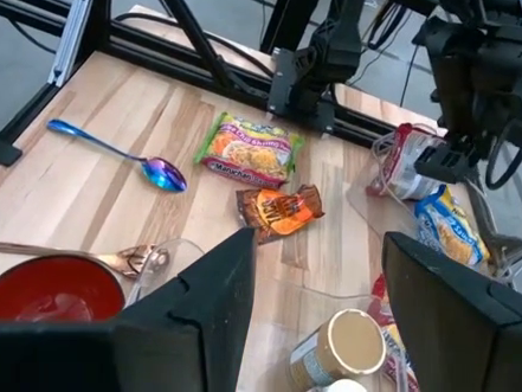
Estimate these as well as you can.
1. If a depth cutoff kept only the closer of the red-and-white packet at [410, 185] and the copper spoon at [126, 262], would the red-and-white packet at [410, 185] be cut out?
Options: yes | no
yes
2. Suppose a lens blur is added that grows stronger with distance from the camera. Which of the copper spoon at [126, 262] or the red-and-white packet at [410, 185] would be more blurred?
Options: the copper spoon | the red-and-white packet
the red-and-white packet
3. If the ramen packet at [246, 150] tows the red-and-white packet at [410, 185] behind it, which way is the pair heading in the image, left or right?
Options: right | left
left
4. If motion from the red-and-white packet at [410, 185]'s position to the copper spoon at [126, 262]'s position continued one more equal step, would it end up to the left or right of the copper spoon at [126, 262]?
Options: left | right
left
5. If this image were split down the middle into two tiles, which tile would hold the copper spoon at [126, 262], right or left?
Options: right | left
left
